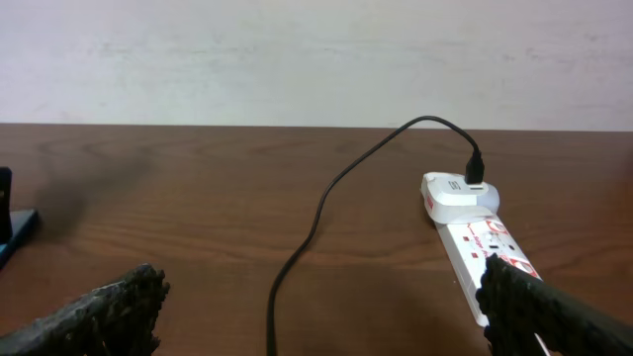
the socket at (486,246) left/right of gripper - right
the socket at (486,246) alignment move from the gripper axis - 0.16 m to the right / 0.11 m down
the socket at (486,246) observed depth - 0.30 m
